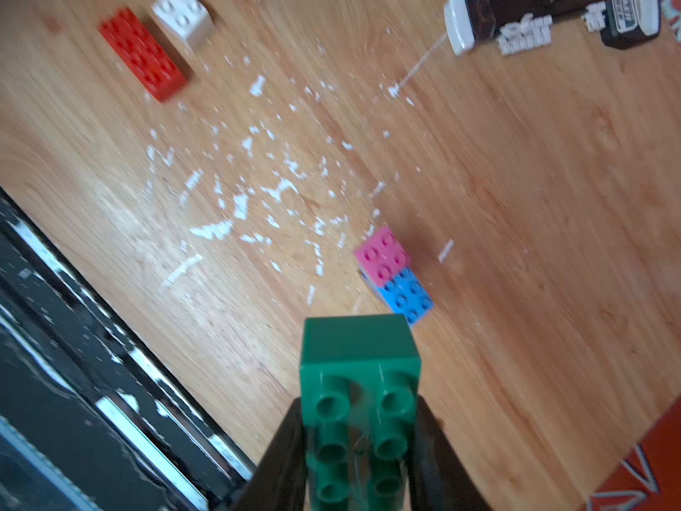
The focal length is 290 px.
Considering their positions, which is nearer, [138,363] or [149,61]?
[149,61]

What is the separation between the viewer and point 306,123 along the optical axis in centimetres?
29.1

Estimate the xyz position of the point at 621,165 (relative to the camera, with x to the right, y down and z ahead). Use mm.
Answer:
(359, -108, 340)

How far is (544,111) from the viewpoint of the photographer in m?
0.322

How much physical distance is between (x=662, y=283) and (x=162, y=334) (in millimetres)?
612

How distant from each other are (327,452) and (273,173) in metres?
0.254

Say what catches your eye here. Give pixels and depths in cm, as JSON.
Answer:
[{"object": "pink brick", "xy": [380, 253], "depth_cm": 22.0}, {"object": "wide light-blue brick", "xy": [405, 296], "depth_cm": 23.4}, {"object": "green brick", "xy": [359, 354], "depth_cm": 7.6}]

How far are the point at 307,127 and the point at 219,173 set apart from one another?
0.315 feet

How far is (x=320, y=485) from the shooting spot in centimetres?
8.2

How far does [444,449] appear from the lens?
0.069m

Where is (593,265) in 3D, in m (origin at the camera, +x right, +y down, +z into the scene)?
(0.323, 0.011, 0.344)

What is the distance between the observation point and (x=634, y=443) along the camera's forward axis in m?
0.373

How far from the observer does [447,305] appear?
32.3 cm

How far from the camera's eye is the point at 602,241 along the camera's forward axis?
344mm

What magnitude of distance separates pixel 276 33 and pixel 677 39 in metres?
0.513

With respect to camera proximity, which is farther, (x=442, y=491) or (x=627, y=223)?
(x=627, y=223)

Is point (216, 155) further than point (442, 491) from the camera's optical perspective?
Yes

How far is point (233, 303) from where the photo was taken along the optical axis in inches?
11.62
